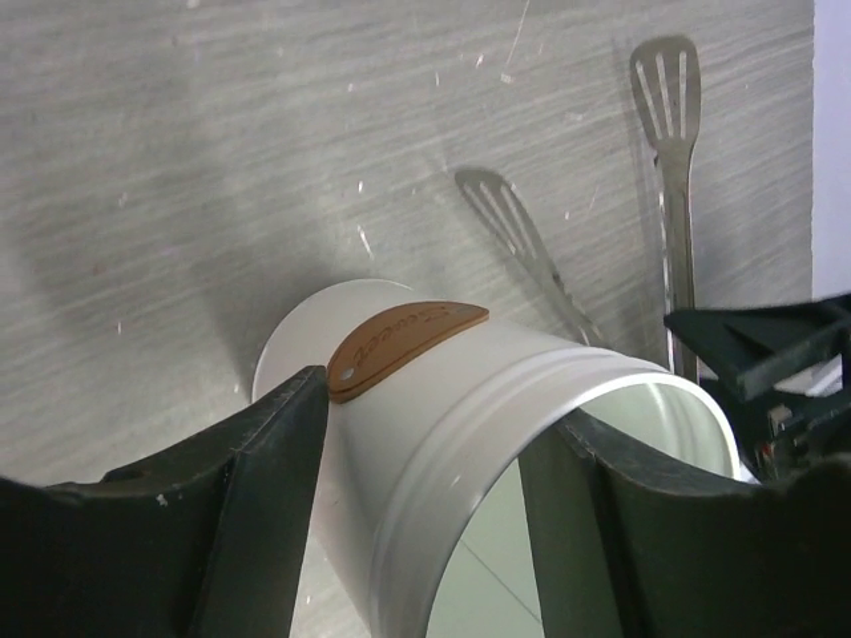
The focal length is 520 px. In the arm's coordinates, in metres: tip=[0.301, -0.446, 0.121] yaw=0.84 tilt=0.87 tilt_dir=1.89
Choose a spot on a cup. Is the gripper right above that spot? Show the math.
Cup: at (426, 386)
Going straight down, the gripper lands at: (308, 328)
Gap right in the picture ≈ -0.012 m (as if seen from straight overhead; perspective puts the point's pixel right of the landing spot)
Gap up in the picture ≈ 0.006 m (as if seen from straight overhead; perspective puts the point's pixel below the landing spot)
Picture right, in the arm's axes = (cos(yaw), sin(yaw)) = (cos(0.84), sin(0.84)) = (0.667, 0.745)
Picture up, in the arm's axes = (-sin(yaw), cos(yaw)) = (-0.745, 0.667)
Move = gap right × picture right + gap up × picture up = -0.012 × (0.667, 0.745) + 0.006 × (-0.745, 0.667) = (-0.012, -0.005) m
Target = tip + move = (0.301, -0.446) + (-0.012, -0.005) = (0.289, -0.451) m
Length of the move = √((-0.012)² + (-0.005)²) = 0.013 m
Lined up (within 0.02 m)? 0.013 < 0.02, so yes
